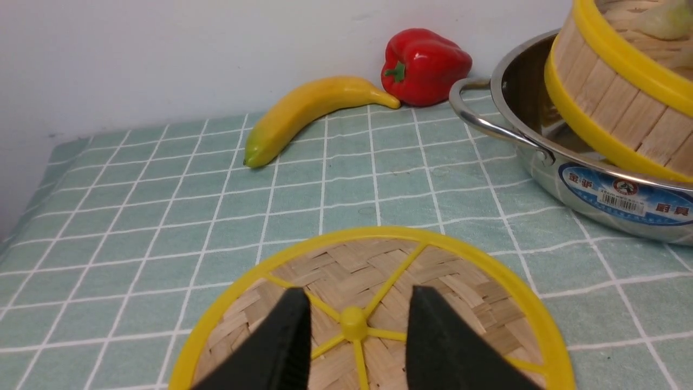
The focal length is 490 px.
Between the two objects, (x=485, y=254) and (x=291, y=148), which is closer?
(x=485, y=254)

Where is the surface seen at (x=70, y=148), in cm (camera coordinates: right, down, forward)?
(-28.4, -5.4, 50.1)

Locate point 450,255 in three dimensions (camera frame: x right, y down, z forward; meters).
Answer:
(0.064, 0.035, 0.307)

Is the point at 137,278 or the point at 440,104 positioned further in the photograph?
the point at 440,104

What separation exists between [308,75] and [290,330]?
436mm

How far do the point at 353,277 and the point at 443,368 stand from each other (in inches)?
8.52

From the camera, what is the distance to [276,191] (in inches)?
15.67

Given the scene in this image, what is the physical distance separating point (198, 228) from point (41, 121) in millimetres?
256

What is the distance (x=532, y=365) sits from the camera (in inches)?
9.41

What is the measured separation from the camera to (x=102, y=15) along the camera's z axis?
1.455 feet

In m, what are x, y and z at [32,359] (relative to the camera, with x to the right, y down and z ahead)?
(-0.187, 0.094, 0.290)

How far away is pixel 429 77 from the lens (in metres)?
0.453

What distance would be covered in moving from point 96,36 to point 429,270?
0.376 metres

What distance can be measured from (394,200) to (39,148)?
0.391 m

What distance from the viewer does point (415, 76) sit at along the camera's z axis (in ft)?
1.479

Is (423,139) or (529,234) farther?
(423,139)

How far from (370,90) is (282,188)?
15.1 cm

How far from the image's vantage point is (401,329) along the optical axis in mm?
265

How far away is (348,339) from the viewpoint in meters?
0.261

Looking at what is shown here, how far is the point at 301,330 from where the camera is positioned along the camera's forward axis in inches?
3.82

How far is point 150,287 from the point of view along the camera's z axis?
327 millimetres
